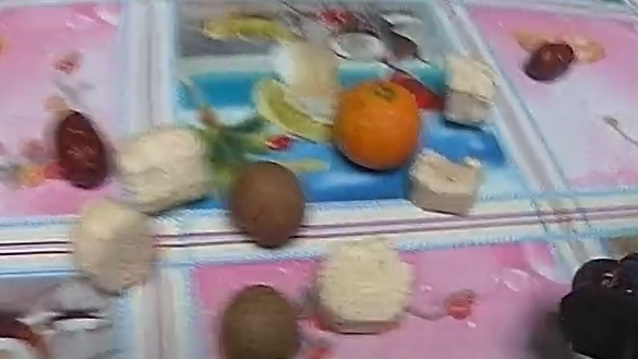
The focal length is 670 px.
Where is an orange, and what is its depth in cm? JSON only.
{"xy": [380, 111], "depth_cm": 22.2}
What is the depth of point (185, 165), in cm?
20.2
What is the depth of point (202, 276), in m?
0.198
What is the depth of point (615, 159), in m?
0.263
